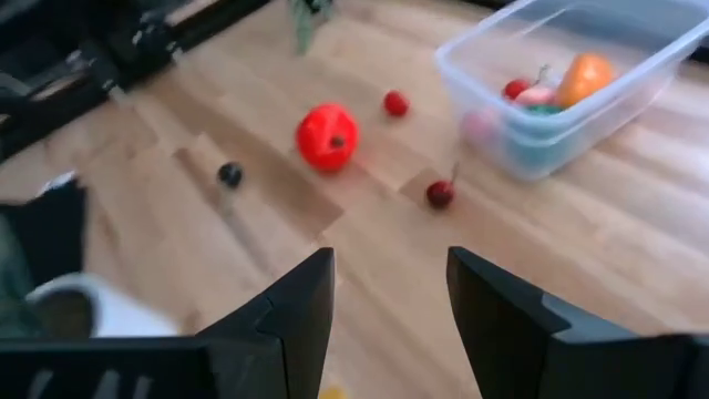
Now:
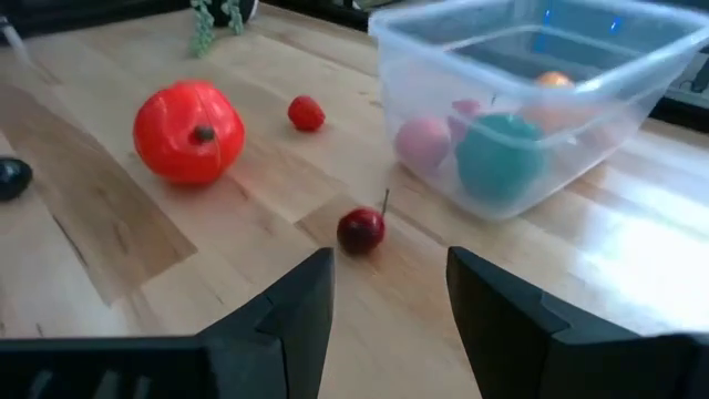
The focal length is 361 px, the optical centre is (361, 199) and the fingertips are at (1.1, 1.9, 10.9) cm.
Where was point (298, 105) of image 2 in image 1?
[390, 99]
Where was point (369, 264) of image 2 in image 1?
[447, 214]
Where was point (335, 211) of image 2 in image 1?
[423, 180]
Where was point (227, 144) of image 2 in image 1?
[350, 144]
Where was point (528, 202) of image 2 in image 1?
[554, 166]
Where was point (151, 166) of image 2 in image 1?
[307, 160]
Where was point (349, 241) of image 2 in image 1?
[432, 201]
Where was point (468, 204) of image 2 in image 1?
[511, 170]
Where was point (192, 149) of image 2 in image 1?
[331, 150]
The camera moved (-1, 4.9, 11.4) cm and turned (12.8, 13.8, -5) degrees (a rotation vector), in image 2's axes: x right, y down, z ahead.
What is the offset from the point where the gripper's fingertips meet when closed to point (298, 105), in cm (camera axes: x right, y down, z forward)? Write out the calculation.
Same point in image 1: (390, 99)
Lens distortion: small
Without the rotation = (390, 99) rotated by (-12.8, -13.8, 5) degrees = (308, 181)
Shift in y = 181 - 105 = 76 px
Pixels from centre = 181 - 199 = -18 px
Depth = (focal length × move down - pixels from centre × move ahead) / shift = (361 × 4.9 - (-18) × 11.4) / 76 = (1768.9 - (-205.2)) / 76 = 1974.1 / 76 = 26.0 cm
Right of the camera = (x - centre x) × depth / focal length = (298 - 361) × 26.0 / 361 = -4.5 cm
Down from the camera = (y - centre y) × depth / focal length = (105 - 199) × 26.0 / 361 = -6.8 cm
Offset = (right, down, depth) - fingertips = (-4.5, -6.8, 26.0) - (1.1, 1.9, 10.9) = (-5.6, -8.7, 15.1) cm
Between the fingers? no
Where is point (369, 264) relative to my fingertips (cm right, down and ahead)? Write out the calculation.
Same point in image 1: (447, 214)
Lens distortion: small
Without the rotation = (447, 214) rotated by (-12.8, -13.8, 5) degrees = (354, 299)
Shift in y = 299 - 264 = 35 px
Pixels from centre = 299 - 199 = 100 px
Depth = (focal length × move down - pixels from centre × move ahead) / shift = (361 × 4.9 - 100 × 11.4) / 35 = (1768.9 - 1140) / 35 = 628.9 / 35 = 18.0 cm
Right of the camera = (x - centre x) × depth / focal length = (369 - 361) × 18.0 / 361 = 0.4 cm
Down from the camera = (y - centre y) × depth / focal length = (264 - 199) × 18.0 / 361 = 3.2 cm
Offset = (right, down, depth) - fingertips = (0.4, 3.2, 18.0) - (1.1, 1.9, 10.9) = (-0.7, 1.3, 7.1) cm
Between the fingers? no
